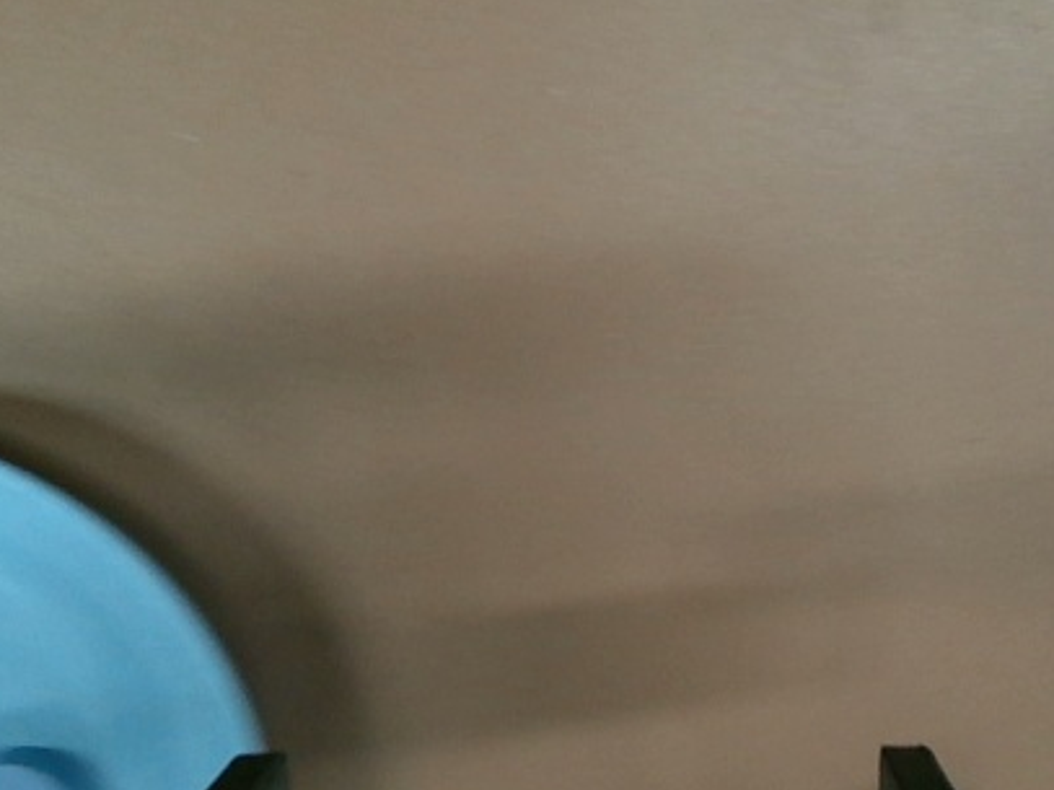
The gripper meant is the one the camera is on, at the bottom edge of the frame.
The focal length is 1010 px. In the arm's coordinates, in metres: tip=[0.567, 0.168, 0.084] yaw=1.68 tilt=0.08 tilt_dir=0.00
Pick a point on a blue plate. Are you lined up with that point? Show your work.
Blue plate: at (32, 703)
Going straight down, the gripper lands at: (607, 575)
Gap right in the picture ≈ -0.144 m
Gap up in the picture ≈ -0.029 m
Picture right, in the arm's axes = (cos(yaw), sin(yaw)) = (cos(1.68), sin(1.68)) = (-0.109, 0.994)
Picture up, in the arm's axes = (-sin(yaw), cos(yaw)) = (-0.994, -0.109)
Move = gap right * picture right + gap up * picture up = -0.144 * (-0.109, 0.994) + (-0.029) * (-0.994, -0.109) = (0.045, -0.140) m
Target = tip + move = (0.567, 0.168) + (0.045, -0.140) = (0.612, 0.028) m
Length of the move = sqrt(0.045^2 + (-0.140)^2) = 0.147 m
Lined up (within 0.02 m)? 0.147 >= 0.02, so no
